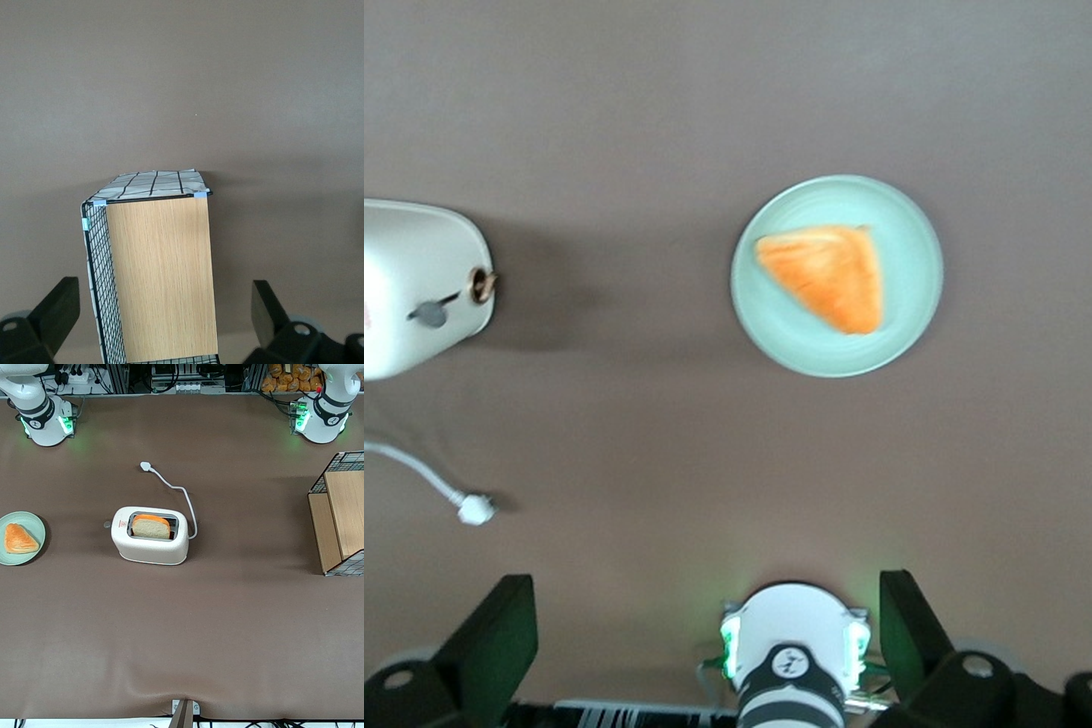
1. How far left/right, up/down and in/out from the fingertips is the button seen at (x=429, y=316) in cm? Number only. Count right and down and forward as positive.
[-26.3, -5.1, 34.5]
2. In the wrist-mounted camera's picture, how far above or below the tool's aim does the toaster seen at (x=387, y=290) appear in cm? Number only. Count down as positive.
-7.3
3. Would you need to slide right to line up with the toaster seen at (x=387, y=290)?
No.
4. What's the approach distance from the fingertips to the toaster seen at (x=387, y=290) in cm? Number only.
32.8
